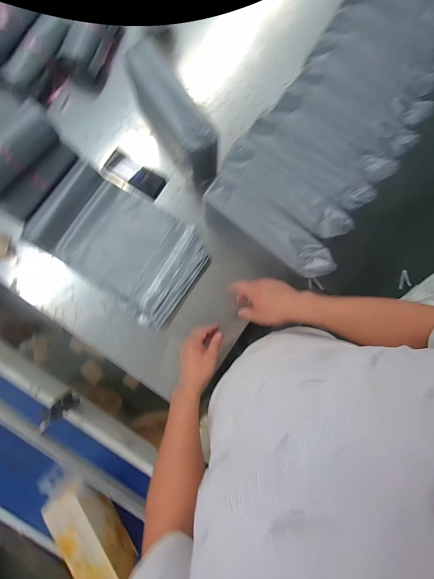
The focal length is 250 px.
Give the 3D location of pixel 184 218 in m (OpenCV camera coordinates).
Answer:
(-0.090, -0.199, 0.708)

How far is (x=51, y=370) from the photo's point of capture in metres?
1.370

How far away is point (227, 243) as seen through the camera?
0.676 metres

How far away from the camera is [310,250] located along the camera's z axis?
0.546m

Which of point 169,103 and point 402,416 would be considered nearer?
point 402,416

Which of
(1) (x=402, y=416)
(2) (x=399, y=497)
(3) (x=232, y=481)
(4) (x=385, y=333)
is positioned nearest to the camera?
(2) (x=399, y=497)

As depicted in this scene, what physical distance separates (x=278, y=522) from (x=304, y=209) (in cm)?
53.1

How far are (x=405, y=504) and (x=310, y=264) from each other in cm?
44.6

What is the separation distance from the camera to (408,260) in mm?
1498

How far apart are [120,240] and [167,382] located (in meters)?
0.379

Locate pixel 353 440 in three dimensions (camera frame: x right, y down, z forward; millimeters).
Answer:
(108, 119, 200)

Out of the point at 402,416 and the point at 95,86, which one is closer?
the point at 402,416

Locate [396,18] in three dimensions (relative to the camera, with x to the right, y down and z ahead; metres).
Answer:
(0.456, -0.687, 0.644)

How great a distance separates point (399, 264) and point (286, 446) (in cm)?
168.9

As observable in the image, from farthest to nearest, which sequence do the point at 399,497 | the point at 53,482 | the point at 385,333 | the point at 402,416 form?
the point at 53,482 → the point at 385,333 → the point at 402,416 → the point at 399,497

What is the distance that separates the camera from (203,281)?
65.9cm

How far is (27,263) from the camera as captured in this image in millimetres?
676

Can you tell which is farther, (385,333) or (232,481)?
(385,333)

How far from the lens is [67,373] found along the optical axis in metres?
1.403

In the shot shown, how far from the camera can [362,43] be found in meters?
0.621

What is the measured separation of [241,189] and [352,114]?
340mm

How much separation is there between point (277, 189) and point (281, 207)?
45 millimetres

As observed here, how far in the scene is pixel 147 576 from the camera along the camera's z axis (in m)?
0.306
